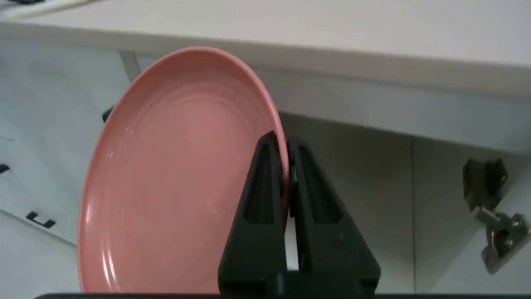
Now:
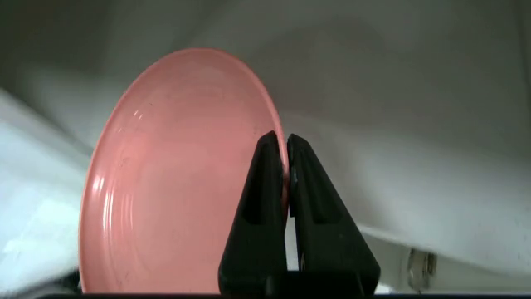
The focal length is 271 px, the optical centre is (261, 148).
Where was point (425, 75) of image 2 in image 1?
[363, 213]
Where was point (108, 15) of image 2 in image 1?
hidden
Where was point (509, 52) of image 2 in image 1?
[401, 208]
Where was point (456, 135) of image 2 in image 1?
[373, 243]
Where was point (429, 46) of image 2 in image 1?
[366, 200]
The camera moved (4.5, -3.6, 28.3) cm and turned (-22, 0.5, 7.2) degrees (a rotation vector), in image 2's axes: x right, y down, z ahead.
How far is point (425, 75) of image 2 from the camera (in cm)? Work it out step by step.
In image 1: (363, 213)
Lens distortion: small
With the camera's turn undone = (363, 213) rotated by (22, -0.5, -7.2) degrees = (360, 95)
Parallax in x = 360 - 425 = -65 px
Pixels from centre = 360 - 261 = 99 px
Depth = (focal length * move right - pixels from centre * move ahead) / parallax = (271 * 4.5 - 99 * 28.3) / (-65) = (1219.5 - 2801.7) / (-65) = -1582.2 / (-65) = 24.3 cm
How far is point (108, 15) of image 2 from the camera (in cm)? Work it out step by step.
In image 1: hidden, so can't triangulate
Depth by eye ≈ 33.1 cm
